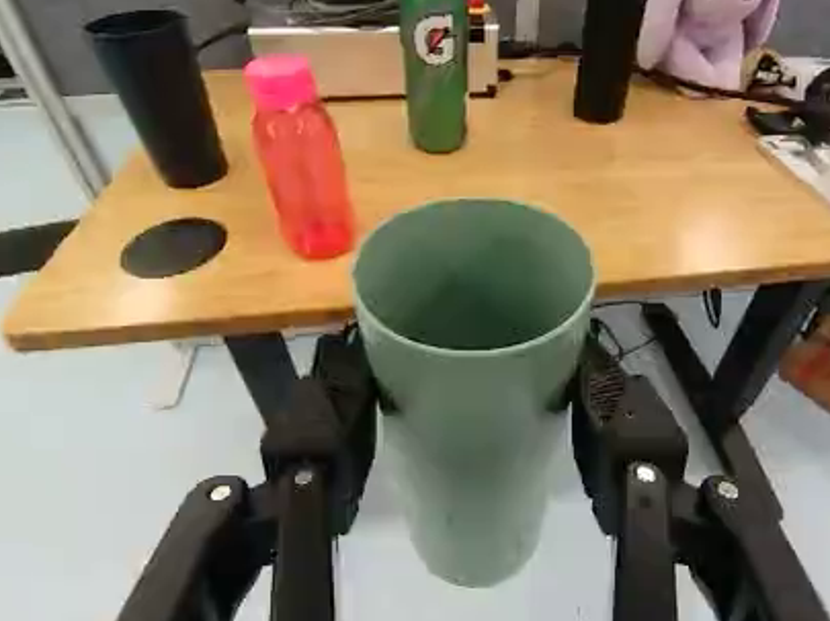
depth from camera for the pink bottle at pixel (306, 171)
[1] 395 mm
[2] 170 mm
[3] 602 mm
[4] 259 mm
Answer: [1]
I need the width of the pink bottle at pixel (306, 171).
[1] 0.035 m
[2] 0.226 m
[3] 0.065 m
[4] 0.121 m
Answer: [3]
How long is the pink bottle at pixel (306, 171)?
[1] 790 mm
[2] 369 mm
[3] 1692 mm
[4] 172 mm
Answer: [4]
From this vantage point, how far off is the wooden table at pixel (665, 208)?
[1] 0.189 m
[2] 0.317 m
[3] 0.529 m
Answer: [3]
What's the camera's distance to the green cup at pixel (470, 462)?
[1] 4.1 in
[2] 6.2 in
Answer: [2]
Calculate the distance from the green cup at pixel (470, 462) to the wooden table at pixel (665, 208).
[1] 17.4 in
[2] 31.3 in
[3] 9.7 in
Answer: [1]
